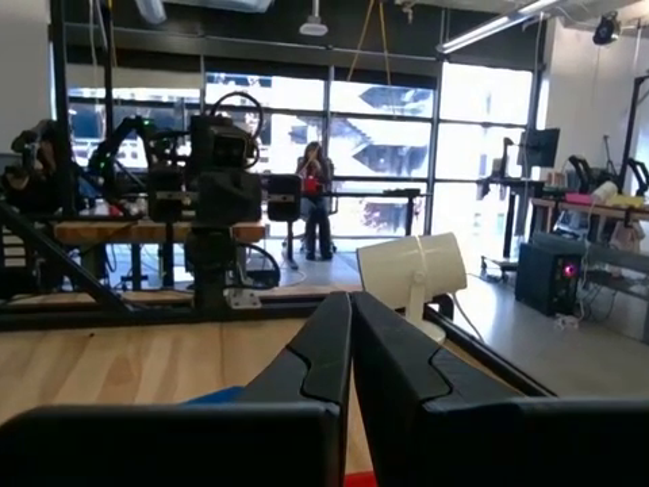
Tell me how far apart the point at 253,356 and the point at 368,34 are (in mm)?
4260

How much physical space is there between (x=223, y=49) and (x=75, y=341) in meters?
3.956

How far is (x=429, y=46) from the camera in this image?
4.361m

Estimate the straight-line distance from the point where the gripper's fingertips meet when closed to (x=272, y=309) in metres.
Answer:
0.660

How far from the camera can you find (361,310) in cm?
9.3

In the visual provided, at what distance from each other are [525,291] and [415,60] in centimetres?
244.4

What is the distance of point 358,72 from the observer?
4.286 metres

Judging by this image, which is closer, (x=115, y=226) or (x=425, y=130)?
(x=115, y=226)

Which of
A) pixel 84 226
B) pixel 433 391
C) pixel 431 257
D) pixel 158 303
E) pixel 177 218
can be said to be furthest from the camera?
pixel 84 226

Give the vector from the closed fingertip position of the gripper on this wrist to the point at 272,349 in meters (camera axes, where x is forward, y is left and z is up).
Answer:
(0.525, 0.084, -0.135)

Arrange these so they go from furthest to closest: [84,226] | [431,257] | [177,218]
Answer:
[84,226]
[431,257]
[177,218]

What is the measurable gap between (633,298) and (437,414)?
3878mm

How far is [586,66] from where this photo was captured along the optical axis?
4246 millimetres

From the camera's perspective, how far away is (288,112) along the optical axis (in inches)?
166.95

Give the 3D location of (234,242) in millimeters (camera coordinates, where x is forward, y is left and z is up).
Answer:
(707, 145, 1)

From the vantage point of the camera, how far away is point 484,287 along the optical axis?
3.979m

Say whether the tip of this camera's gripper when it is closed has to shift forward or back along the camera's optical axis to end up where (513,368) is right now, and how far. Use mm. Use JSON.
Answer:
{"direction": "forward", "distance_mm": 469}

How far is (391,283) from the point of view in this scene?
2.133 ft

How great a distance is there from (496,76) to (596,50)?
0.908 metres

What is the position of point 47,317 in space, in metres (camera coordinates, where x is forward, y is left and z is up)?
(0.666, 0.426, -0.113)

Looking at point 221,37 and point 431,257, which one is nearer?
point 431,257

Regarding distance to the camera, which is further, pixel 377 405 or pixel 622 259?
pixel 622 259

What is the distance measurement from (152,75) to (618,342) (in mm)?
4245

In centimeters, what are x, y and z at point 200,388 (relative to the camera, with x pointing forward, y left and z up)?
(52.0, 14.7, -17.2)

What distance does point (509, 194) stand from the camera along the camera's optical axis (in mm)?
3994

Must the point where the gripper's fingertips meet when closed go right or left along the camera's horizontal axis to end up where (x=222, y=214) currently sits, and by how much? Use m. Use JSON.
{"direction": "left", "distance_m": 0.126}

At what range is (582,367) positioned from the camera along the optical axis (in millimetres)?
2514
